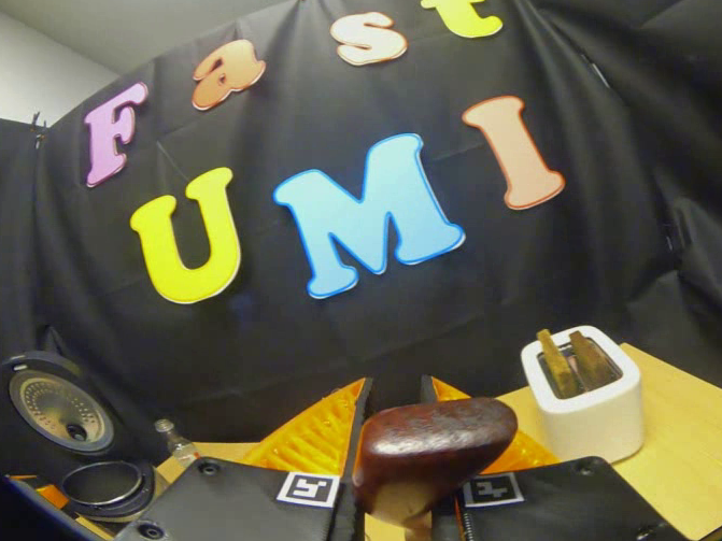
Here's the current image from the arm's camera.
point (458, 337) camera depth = 70.1 cm.
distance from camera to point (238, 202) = 73.6 cm.
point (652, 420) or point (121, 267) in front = Point (652, 420).
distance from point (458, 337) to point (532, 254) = 26.0 cm.
